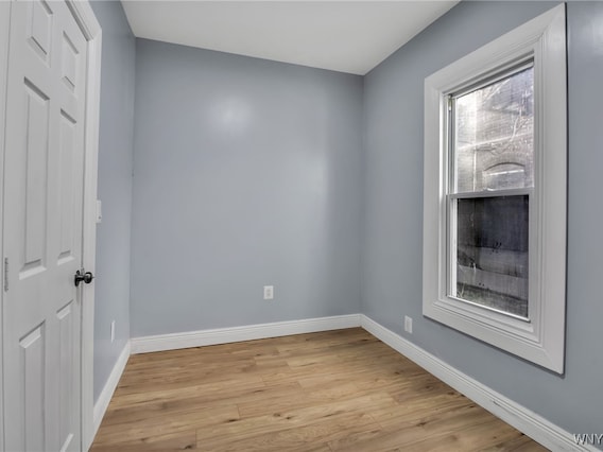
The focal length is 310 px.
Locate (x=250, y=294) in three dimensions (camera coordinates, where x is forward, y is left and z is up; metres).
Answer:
(2.88, 0.48, -0.64)

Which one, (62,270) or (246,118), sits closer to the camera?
(62,270)

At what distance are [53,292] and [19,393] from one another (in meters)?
0.36

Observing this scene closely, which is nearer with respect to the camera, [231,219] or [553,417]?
[553,417]

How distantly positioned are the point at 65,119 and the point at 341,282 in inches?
102

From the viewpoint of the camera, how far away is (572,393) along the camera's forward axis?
58.9 inches

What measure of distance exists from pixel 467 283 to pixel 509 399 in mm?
705

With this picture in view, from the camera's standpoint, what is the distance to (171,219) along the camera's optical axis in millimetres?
2627

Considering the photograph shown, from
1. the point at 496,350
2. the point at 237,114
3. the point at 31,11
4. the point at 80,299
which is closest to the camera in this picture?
the point at 31,11

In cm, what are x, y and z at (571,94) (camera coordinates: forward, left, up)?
(150, -129, 62)

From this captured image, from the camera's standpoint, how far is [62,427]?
4.10 feet

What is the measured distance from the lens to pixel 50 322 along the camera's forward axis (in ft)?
3.78

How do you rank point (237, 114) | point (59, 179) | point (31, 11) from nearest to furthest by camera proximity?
point (31, 11) → point (59, 179) → point (237, 114)

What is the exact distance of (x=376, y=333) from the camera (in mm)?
2975

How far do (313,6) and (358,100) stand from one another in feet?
3.91

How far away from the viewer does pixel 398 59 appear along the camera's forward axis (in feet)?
8.88

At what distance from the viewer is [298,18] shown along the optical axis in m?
2.29

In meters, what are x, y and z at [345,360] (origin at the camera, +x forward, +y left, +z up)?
(2.50, -0.35, -1.08)

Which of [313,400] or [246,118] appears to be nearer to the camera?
[313,400]

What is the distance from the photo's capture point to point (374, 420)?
5.82 ft

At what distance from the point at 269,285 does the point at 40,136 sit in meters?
2.15

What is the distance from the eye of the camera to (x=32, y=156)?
1.00 meters

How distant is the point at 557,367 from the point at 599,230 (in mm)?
688
